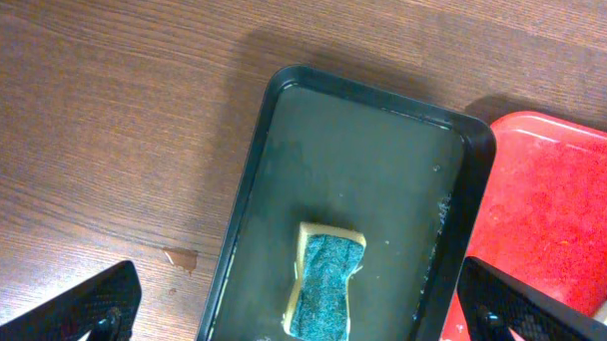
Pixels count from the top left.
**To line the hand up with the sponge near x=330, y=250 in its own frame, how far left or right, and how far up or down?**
Right: 1.0 in; down: 4.3 in.

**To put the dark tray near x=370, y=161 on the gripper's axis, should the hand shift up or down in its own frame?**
Down.

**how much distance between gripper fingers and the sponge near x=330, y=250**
6.9 in.

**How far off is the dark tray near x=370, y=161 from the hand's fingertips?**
8.2 in.

